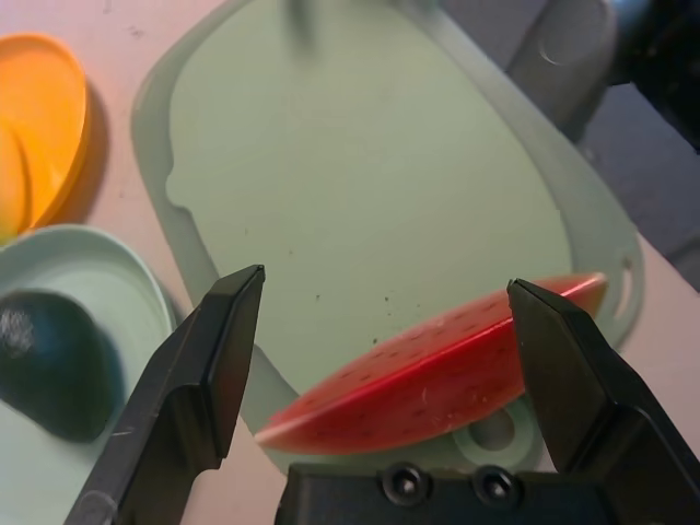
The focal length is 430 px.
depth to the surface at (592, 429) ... 81 millimetres
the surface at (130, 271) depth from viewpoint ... 274 millimetres
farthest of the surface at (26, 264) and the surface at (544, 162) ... the surface at (26, 264)
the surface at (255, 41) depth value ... 308 millimetres
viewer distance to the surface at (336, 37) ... 286 millimetres
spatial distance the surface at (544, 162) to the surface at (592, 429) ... 175 millimetres
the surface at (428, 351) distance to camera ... 148 millimetres
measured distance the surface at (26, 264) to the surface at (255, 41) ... 222 millimetres
